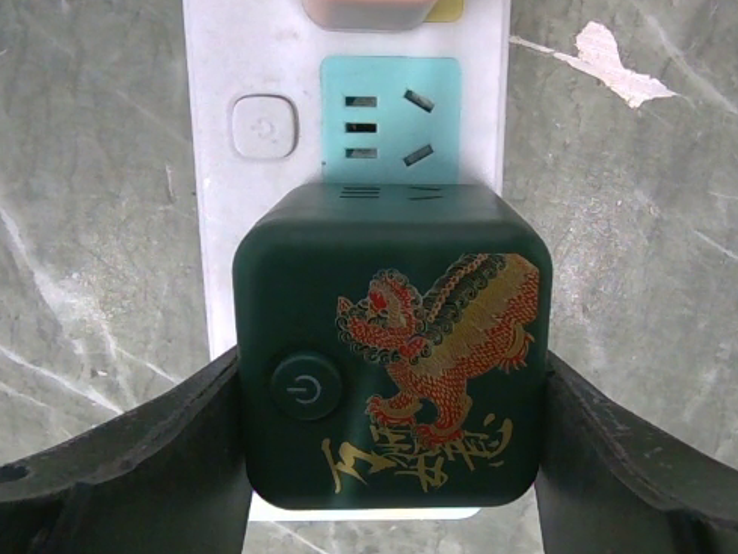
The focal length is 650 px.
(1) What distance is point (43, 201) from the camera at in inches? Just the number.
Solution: 8.0
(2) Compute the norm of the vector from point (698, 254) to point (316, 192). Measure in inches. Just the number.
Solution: 5.0
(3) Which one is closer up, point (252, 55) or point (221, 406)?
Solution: point (221, 406)
